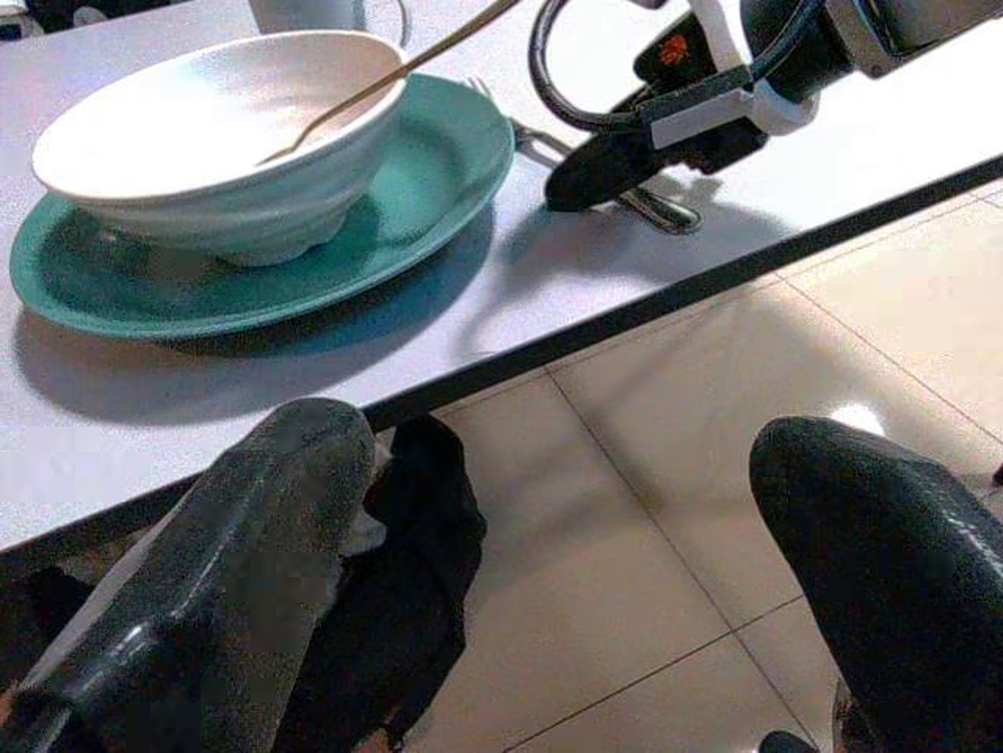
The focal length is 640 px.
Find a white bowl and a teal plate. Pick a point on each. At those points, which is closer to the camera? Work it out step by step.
White bowl: at (159, 156), depth ≈ 28.8 cm
Teal plate: at (91, 281), depth ≈ 25.8 cm
Compare the depths: 25.8 < 28.8
Closer to the camera: teal plate
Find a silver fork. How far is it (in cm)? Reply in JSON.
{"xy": [674, 218], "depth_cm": 26.5}
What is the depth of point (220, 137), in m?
0.303
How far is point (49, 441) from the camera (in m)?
0.217
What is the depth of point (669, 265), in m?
0.247
